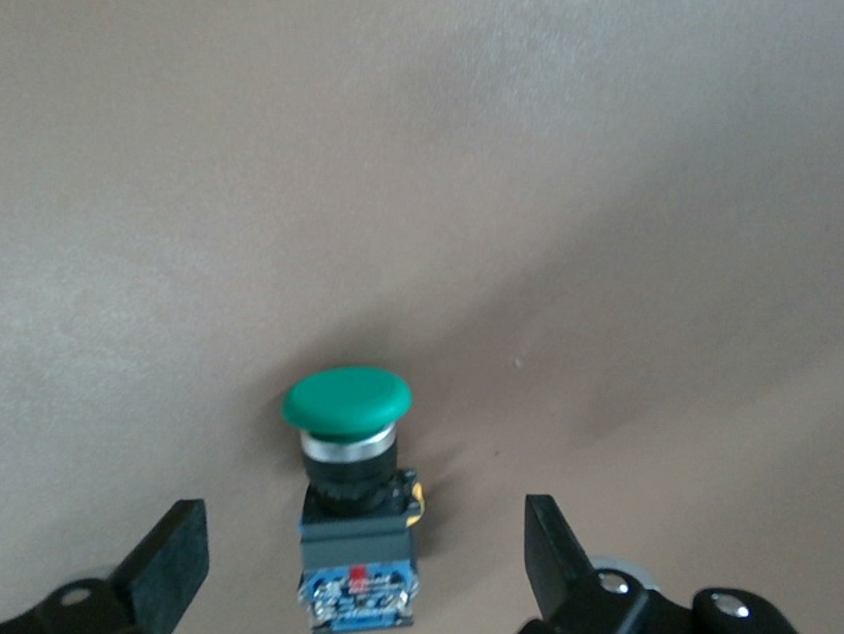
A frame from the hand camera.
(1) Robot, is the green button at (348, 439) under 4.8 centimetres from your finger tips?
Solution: Yes.
